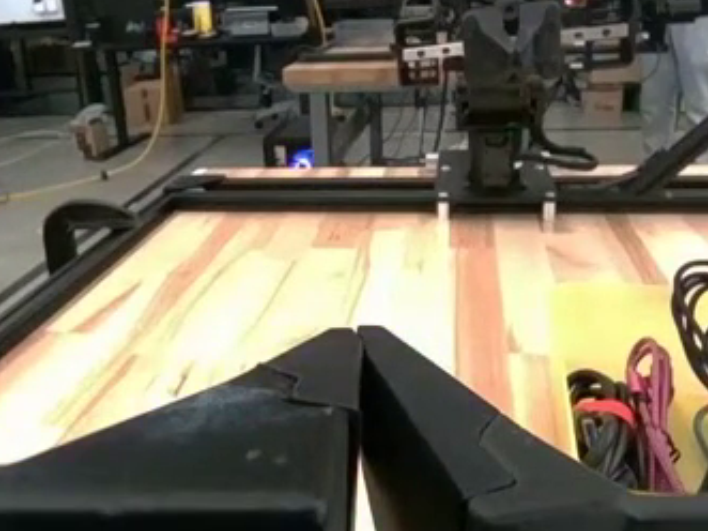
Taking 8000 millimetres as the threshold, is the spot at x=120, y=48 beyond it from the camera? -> No
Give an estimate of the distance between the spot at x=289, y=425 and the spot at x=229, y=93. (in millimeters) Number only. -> 5002
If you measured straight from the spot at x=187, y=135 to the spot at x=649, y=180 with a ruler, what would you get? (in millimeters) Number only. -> 4136
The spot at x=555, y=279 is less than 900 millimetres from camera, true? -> Yes
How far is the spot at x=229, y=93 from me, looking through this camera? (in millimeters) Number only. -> 4827
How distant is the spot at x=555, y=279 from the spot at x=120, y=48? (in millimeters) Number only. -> 4118
